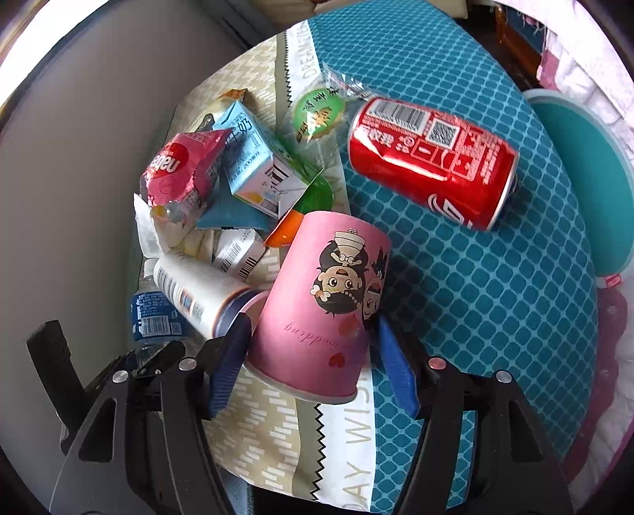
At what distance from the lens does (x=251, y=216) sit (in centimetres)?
17.3

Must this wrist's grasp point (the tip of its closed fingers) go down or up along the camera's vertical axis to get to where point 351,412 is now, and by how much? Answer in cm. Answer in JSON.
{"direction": "down", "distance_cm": 7.4}

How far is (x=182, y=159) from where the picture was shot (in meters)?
0.142

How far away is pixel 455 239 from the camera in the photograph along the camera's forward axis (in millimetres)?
136

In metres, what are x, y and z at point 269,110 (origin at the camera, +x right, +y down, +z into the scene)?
(-0.050, -0.168, 0.243)

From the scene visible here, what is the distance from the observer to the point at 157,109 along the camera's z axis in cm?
46.2

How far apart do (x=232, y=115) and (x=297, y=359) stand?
0.683 ft

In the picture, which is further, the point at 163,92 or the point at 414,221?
the point at 163,92

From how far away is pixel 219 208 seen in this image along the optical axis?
0.543 ft

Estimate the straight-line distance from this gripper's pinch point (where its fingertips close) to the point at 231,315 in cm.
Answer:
4.9

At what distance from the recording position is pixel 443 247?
139 mm

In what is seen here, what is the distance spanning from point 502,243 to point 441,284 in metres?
0.050

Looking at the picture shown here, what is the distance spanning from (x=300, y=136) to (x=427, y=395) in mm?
189

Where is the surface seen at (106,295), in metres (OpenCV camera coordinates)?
(-0.398, 0.076, 0.341)

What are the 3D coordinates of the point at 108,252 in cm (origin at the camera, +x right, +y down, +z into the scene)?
(-40.6, -0.6, 35.7)

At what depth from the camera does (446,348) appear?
0.127m

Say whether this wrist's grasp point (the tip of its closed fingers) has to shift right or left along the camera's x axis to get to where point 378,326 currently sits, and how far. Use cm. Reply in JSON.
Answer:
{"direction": "right", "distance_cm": 2.9}

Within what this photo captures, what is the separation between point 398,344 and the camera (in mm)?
86

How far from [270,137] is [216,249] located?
10.8 cm

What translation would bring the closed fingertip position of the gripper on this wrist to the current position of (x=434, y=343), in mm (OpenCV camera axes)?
(74, 18, 2)

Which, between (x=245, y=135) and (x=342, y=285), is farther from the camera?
(x=245, y=135)

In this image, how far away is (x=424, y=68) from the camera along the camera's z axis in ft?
0.538

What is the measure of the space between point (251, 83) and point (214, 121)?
0.123 meters

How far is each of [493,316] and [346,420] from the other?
12.2 cm

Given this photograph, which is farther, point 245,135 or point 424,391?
point 245,135

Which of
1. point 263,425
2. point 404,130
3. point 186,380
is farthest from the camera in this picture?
point 263,425

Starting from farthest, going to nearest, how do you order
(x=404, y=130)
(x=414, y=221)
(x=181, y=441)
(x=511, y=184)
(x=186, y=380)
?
(x=414, y=221) → (x=404, y=130) → (x=511, y=184) → (x=186, y=380) → (x=181, y=441)
